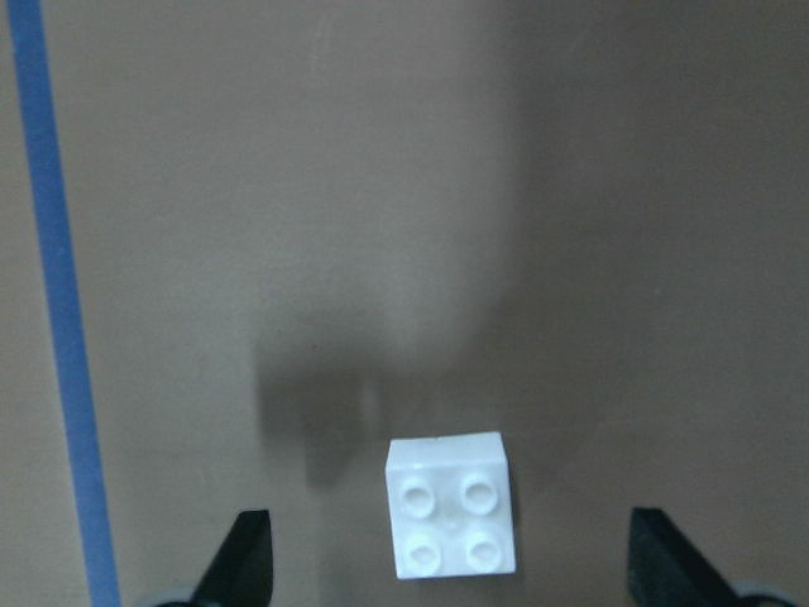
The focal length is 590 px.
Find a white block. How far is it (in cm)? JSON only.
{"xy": [448, 481], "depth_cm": 15.9}
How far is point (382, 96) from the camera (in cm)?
16.2
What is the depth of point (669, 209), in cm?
16.1
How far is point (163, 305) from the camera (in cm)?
17.4
